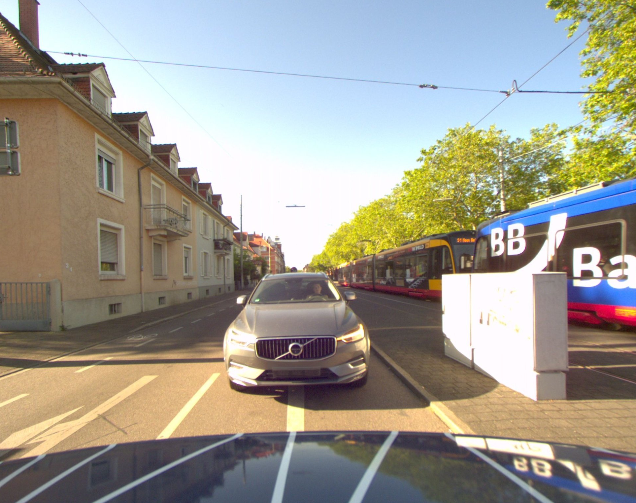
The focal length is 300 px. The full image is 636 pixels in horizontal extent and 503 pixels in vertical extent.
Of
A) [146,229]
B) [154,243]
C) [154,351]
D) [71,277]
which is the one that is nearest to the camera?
[154,351]

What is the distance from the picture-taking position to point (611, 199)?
7184 mm

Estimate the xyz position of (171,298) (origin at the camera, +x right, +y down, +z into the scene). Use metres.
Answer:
(-8.49, 2.70, 16.47)

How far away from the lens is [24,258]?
8508 millimetres

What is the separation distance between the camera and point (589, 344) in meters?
6.58

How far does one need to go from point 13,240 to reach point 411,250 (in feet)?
57.2

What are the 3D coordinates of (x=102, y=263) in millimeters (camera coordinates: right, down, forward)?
(-8368, 462, 10947)

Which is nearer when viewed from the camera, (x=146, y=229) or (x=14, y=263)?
(x=14, y=263)

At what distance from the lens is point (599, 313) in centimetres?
719

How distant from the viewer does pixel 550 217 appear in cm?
858

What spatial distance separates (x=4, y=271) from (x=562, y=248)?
1578 centimetres

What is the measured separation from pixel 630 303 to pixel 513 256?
3.24 m

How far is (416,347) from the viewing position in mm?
6440

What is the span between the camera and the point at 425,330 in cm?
849

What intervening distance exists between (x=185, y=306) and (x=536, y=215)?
54.4ft

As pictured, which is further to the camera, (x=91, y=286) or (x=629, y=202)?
(x=91, y=286)

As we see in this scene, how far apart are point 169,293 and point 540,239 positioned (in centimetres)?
1638

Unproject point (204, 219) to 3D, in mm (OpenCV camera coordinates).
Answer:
(-9411, -2582, 24193)

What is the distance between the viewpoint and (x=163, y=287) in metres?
15.6

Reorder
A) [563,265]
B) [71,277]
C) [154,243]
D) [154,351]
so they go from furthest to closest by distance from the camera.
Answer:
[154,243] > [71,277] > [563,265] > [154,351]

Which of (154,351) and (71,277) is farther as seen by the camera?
(71,277)

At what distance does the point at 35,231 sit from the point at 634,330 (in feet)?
50.6

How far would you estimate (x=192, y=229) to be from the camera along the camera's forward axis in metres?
20.8
